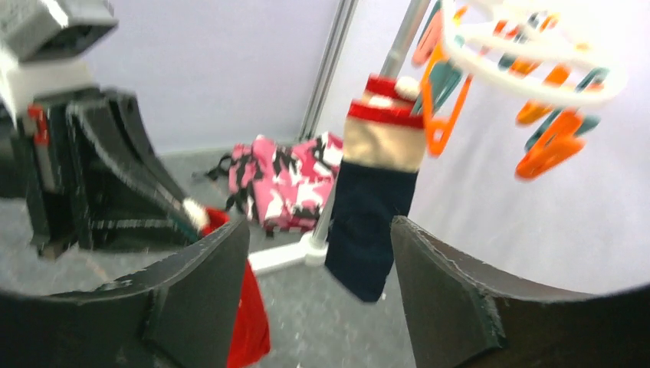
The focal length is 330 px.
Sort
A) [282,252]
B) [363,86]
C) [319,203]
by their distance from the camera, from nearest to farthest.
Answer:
[282,252] → [319,203] → [363,86]

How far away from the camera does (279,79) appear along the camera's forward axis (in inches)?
32.68

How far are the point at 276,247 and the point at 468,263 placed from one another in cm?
53.1

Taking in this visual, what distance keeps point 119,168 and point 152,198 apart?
2.6 centimetres

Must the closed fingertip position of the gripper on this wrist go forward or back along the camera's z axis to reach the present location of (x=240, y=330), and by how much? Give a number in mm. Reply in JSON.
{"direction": "forward", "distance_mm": 71}

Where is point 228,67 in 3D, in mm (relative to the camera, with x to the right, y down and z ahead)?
(-212, -263, 740)

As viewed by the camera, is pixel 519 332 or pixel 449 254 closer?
pixel 519 332

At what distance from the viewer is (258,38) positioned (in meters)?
0.73

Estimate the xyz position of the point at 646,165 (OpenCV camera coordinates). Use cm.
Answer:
(42.2, -2.6, 42.9)

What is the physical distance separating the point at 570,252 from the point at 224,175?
63.7 centimetres

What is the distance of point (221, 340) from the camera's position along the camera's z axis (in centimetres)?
10.9

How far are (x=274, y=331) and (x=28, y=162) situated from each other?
15.12 inches

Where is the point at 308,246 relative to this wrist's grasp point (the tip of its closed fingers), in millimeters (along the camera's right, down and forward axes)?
(-24, 91, 434)

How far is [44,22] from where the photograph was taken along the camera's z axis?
15.6 cm

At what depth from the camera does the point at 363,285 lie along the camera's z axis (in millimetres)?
394

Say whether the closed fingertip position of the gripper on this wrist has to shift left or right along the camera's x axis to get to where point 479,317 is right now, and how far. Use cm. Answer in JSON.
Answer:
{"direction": "right", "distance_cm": 3.3}

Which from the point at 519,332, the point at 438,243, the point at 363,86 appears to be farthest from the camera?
the point at 363,86

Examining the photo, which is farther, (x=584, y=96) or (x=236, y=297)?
(x=584, y=96)

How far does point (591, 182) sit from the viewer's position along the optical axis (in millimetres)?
477

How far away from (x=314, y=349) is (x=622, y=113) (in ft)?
1.74

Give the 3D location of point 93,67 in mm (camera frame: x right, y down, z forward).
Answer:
(-420, -214, 598)

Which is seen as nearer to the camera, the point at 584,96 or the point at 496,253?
the point at 584,96

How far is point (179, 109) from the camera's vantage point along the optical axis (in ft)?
2.43

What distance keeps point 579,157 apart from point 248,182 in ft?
1.83

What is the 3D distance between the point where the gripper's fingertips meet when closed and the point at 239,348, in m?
0.14

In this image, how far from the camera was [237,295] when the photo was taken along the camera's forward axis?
0.421 ft

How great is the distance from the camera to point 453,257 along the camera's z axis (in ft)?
0.31
